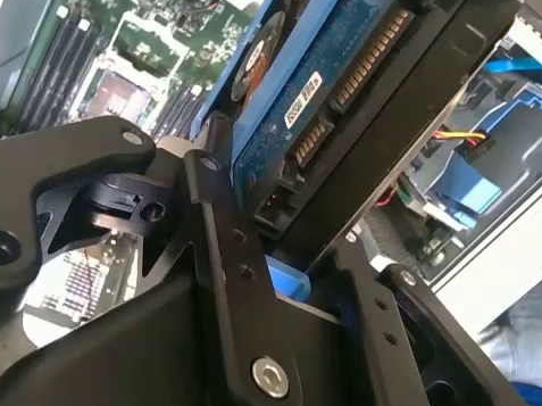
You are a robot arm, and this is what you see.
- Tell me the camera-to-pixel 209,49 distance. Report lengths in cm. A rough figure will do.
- 42 cm.
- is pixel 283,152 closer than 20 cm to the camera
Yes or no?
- Yes.
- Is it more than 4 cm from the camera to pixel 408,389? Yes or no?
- Yes.
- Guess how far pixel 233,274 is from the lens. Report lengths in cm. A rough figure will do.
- 8 cm.
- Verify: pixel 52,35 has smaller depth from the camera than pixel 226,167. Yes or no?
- No.
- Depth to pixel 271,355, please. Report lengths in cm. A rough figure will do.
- 7 cm.
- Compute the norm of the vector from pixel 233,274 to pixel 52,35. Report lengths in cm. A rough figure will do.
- 41 cm.
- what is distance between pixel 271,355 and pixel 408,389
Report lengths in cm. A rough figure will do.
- 3 cm.
